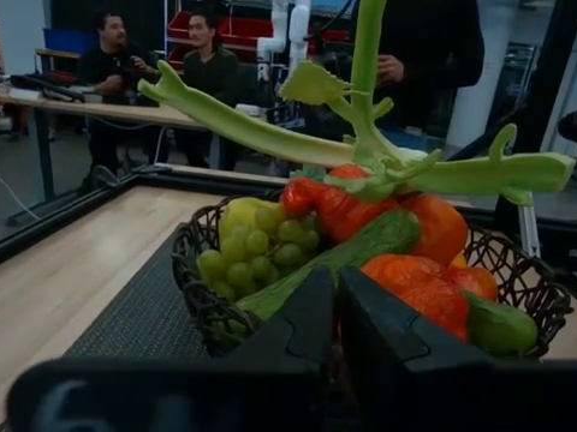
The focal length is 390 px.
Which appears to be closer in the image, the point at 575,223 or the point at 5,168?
the point at 575,223

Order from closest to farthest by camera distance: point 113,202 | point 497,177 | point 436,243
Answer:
1. point 497,177
2. point 436,243
3. point 113,202

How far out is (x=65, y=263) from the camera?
1.556ft

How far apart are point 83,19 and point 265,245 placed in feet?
17.47

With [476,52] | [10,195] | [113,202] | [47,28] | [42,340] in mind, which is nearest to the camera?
[42,340]

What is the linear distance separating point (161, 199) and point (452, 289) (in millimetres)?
606

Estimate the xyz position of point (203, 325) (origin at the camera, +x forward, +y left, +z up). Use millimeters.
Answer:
(260, 56, -73)

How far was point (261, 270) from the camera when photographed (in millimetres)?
296

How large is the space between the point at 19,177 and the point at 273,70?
7.922 feet

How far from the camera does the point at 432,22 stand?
1.43 metres

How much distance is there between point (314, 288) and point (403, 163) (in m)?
0.17

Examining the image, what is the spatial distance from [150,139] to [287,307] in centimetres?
344.6

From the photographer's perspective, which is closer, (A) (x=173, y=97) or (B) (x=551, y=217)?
(A) (x=173, y=97)

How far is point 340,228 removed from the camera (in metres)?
0.30

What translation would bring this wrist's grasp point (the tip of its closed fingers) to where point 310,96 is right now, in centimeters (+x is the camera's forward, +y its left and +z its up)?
(9.1, 0.3, 8.1)

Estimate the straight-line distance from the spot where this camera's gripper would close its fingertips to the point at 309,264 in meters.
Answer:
0.17

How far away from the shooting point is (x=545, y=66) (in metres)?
0.65

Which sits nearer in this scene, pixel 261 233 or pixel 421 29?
pixel 261 233

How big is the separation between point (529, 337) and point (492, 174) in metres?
0.11

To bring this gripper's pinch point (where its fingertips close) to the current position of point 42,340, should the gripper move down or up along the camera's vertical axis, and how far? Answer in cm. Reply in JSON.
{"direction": "down", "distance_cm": 8.9}

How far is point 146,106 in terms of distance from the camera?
103.22 inches

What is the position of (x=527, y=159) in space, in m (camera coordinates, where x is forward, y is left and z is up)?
(0.169, -0.107, 0.026)

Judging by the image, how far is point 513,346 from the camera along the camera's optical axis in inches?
8.63

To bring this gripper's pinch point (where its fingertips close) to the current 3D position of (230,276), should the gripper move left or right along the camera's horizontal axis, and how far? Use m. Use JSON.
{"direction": "left", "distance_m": 0.058}

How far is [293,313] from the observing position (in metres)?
0.07

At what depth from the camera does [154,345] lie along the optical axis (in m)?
0.35

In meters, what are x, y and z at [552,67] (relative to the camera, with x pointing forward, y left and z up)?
(0.643, -0.452, 0.254)
